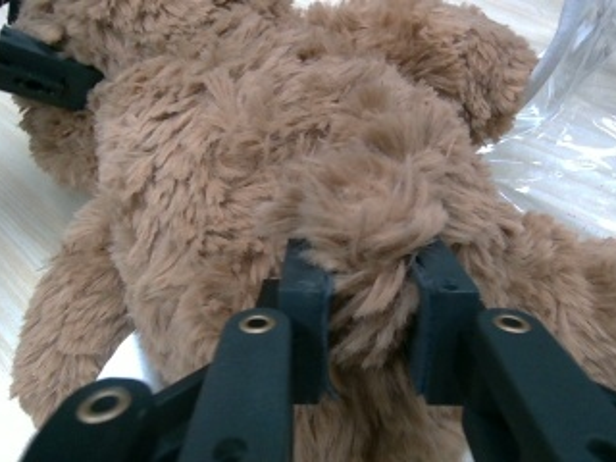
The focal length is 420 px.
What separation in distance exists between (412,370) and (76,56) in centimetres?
18.3

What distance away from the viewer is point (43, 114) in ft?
0.671

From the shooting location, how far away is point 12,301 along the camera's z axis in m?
0.217

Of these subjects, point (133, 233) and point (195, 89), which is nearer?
point (133, 233)

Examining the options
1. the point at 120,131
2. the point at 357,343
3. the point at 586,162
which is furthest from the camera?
the point at 586,162

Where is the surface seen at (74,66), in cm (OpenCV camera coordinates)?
(-9.8, -6.9, 17.9)

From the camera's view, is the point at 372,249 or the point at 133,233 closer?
the point at 372,249

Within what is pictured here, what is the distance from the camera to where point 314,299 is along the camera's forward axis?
2.99 inches

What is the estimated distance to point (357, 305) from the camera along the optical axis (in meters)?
0.082

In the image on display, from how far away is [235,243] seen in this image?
0.337 ft

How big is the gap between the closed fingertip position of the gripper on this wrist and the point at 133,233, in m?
0.065

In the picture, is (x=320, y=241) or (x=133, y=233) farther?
(x=133, y=233)

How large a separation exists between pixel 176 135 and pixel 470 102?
110mm

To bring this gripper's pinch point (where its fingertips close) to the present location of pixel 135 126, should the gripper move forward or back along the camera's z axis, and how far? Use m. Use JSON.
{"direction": "forward", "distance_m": 0.025}

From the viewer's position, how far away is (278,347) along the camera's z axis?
0.064 meters

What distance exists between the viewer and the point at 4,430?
182 mm

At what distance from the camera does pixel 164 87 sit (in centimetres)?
14.7

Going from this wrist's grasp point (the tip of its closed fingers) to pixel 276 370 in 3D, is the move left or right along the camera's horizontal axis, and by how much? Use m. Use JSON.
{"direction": "left", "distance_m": 0.018}

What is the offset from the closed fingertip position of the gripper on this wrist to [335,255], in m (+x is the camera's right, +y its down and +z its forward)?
(-0.008, -0.001, -0.025)

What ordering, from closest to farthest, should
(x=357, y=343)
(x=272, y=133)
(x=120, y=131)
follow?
(x=357, y=343)
(x=272, y=133)
(x=120, y=131)

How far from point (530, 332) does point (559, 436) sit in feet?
0.074

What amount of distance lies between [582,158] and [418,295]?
208 millimetres

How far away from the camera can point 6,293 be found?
22.0 centimetres

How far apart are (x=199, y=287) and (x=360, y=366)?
0.141 ft

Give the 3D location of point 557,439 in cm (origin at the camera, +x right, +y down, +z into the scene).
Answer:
(2.8, 2.4, 4.6)

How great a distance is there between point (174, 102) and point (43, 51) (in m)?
0.079

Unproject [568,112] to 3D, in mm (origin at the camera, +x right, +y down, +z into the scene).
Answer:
(161, -73, 250)
